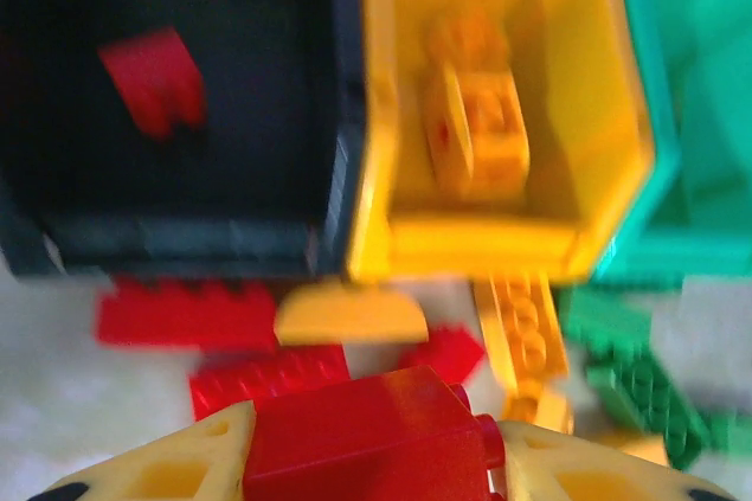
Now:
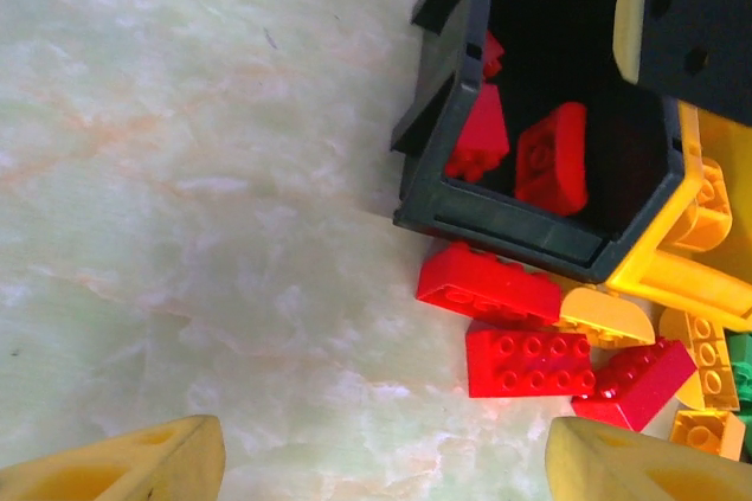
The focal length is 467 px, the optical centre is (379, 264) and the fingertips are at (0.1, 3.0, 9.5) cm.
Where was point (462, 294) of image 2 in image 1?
[140, 340]
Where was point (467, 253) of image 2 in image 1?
[130, 288]
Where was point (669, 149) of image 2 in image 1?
[342, 100]
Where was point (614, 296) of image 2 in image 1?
[361, 288]
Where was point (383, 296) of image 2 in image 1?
[65, 356]
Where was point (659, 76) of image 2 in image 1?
out of view
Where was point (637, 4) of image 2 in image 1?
out of view
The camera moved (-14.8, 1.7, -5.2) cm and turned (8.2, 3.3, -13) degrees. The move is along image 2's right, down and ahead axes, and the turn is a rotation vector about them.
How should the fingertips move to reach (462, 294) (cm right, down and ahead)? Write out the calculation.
In image 1: (140, 340)
Lens distortion: small
With the camera's turn undone = (140, 340) rotated by (-8.2, -3.3, 13) degrees = (79, 351)
Shift in x = 79 - 462 = -383 px
Pixels from centre = 79 - 379 = -300 px
Depth = (focal length * move right - pixels from centre * move ahead) / shift = (467 * (-14.8) - (-300) * (-5.2)) / (-383) = (-6911.6 - 1560) / (-383) = -8471.6 / (-383) = 22.1 cm
Right of the camera = (x - centre x) * depth / focal length = (462 - 379) * 22.1 / 467 = 3.9 cm
Down from the camera = (y - centre y) * depth / focal length = (294 - 264) * 22.1 / 467 = 1.4 cm
Offset = (right, down, depth) - fingertips = (3.9, 1.4, 22.1) - (0.1, 3.0, 9.5) = (3.8, -1.6, 12.6) cm
If I closed now, would that point be between the fingertips? no
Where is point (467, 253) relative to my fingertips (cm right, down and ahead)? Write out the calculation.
In image 1: (130, 288)
Lens distortion: small
With the camera's turn undone = (130, 288) rotated by (-8.2, -3.3, 13) degrees = (85, 295)
Shift in x = 85 - 467 = -382 px
Pixels from centre = 85 - 379 = -294 px
Depth = (focal length * move right - pixels from centre * move ahead) / shift = (467 * (-14.8) - (-294) * (-5.2)) / (-382) = (-6911.6 - 1528.8) / (-382) = -8440.4 / (-382) = 22.1 cm
Right of the camera = (x - centre x) * depth / focal length = (467 - 379) * 22.1 / 467 = 4.2 cm
Down from the camera = (y - centre y) * depth / focal length = (253 - 264) * 22.1 / 467 = -0.5 cm
Offset = (right, down, depth) - fingertips = (4.2, -0.5, 22.1) - (0.1, 3.0, 9.5) = (4.1, -3.5, 12.6) cm
If I closed now, would that point be between the fingertips? no
